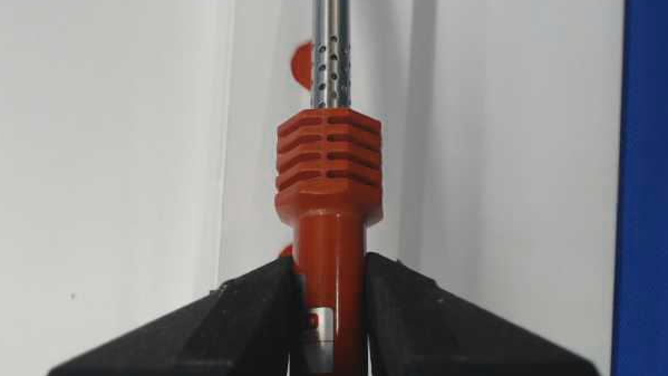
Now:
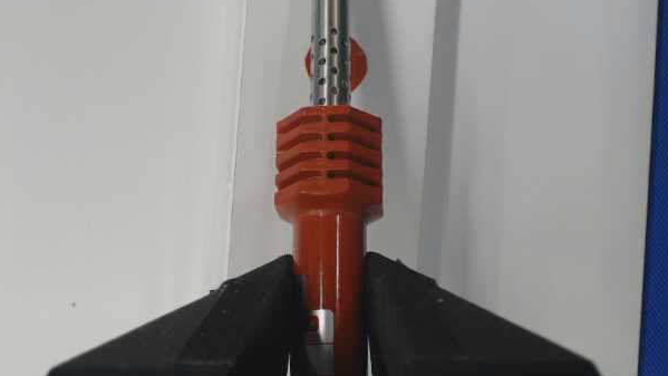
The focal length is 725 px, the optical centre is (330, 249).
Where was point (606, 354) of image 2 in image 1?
[581, 346]
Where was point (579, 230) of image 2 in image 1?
[554, 228]
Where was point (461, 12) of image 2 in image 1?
[439, 22]
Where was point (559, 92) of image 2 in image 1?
[533, 97]
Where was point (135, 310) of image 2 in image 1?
[130, 306]
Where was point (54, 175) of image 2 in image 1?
[51, 177]
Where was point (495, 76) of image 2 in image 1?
[473, 82]
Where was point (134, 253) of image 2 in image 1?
[129, 251]
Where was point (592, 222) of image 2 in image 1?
[566, 220]
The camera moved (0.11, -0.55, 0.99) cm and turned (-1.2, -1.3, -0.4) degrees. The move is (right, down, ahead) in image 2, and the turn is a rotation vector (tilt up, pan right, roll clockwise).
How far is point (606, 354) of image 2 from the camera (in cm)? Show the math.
Match in image 1: (581, 346)
Lens distortion: small
Without the rotation = (581, 346) rotated by (1.2, 1.3, 0.4) degrees = (598, 333)
Disparity in y = 333 - 354 = -21 px
Pixels from centre = 333 - 249 = 84 px
Depth = (focal length * move down - pixels from centre * move ahead) / disparity = (725 * (-0.55) - 84 * 0.99) / (-21) = (-398.75 - 83.16) / (-21) = -481.91 / (-21) = 22.9 cm
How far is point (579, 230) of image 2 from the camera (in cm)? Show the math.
Match in image 1: (554, 228)
Lens distortion: small
Without the rotation = (554, 228) rotated by (1.2, 1.3, 0.4) degrees = (573, 214)
Disparity in y = 214 - 230 = -16 px
Pixels from centre = 214 - 249 = -35 px
Depth = (focal length * move down - pixels from centre * move ahead) / disparity = (725 * (-0.55) - (-35) * 0.99) / (-16) = (-398.75 - (-34.65)) / (-16) = -364.1 / (-16) = 22.8 cm
